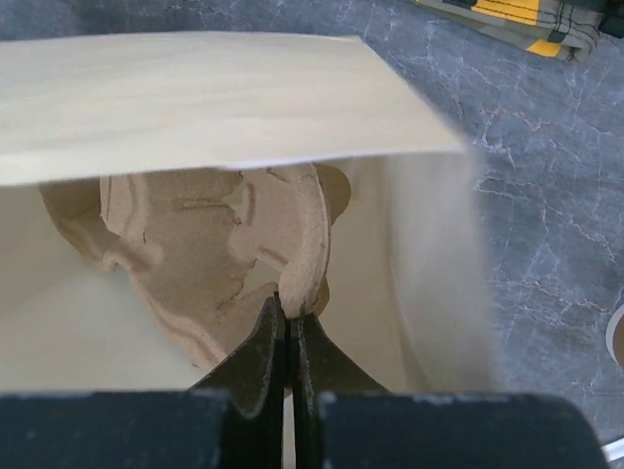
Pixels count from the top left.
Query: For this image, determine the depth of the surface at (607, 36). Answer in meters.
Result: The camera is 0.317 meters from the surface at (607, 36).
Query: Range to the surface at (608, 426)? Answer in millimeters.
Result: The depth is 348 millimeters.
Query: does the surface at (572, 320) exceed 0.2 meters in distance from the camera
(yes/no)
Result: yes
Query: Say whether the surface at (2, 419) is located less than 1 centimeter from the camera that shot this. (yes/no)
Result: no
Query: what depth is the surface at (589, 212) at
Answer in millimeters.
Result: Roughly 330 millimeters.
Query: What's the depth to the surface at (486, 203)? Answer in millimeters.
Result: Approximately 330 millimeters.
